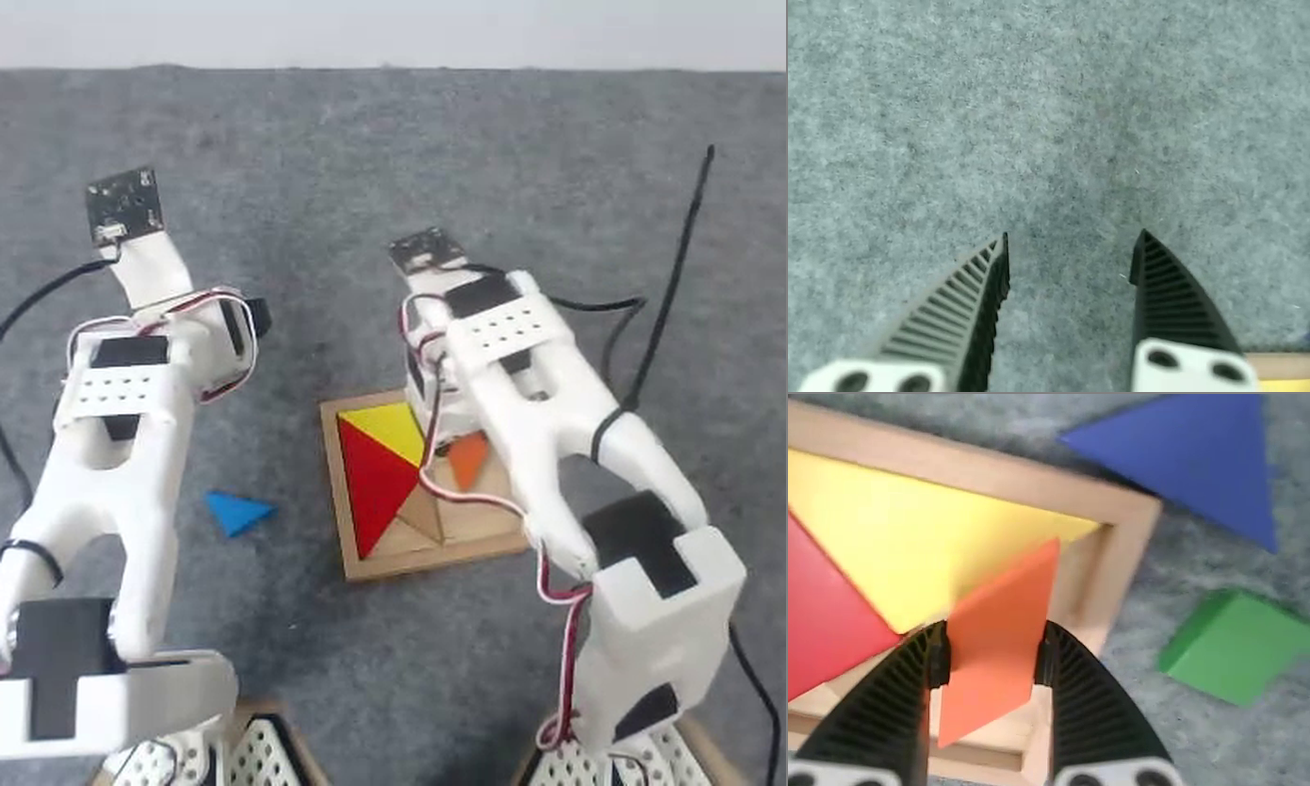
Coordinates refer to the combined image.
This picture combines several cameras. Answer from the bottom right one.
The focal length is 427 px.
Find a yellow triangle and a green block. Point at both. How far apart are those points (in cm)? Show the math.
Yellow triangle: pixel (914, 527), depth ≈ 12.4 cm
Green block: pixel (1235, 644), depth ≈ 14.0 cm
Difference in the image plane ≈ 10.8 cm
Depth difference = 14.0 − 12.4 = 1.6 cm
Total distance = √(difference in the image plane² + depth difference²) = √(10.8² + 1.6²) = 10.9 cm
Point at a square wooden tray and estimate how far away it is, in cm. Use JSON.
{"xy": [990, 471], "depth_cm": 11.7}
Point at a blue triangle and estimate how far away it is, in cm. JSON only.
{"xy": [1197, 442], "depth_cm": 11.4}
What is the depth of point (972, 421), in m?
0.123
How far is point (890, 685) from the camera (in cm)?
9.8
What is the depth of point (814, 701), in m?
0.160
